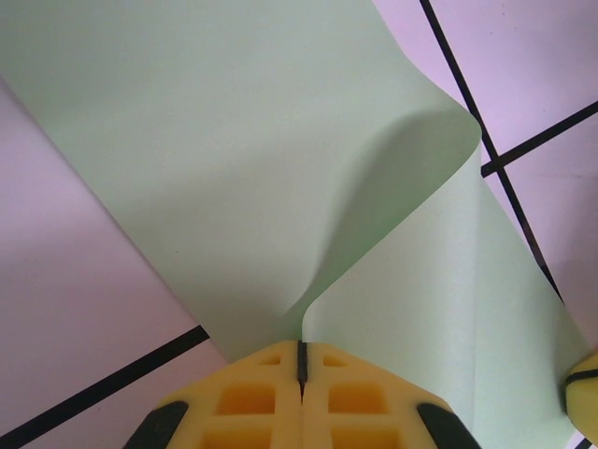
Query: Checking: how far is pixel x=118, y=97 from pixel x=153, y=267 (mm)?
Result: I'd say 42 millimeters.
Query: Does pixel x=118, y=97 appear deeper in the image than pixel x=522, y=109? Yes or no?
Result: No.
Query: Need depth of pixel x=514, y=273 from the camera. Use mm.
Result: Pixel x=514, y=273 sits about 123 millimeters away.
Query: nearer the camera? pixel x=153, y=267 or pixel x=473, y=187
Result: The closer one is pixel x=153, y=267.
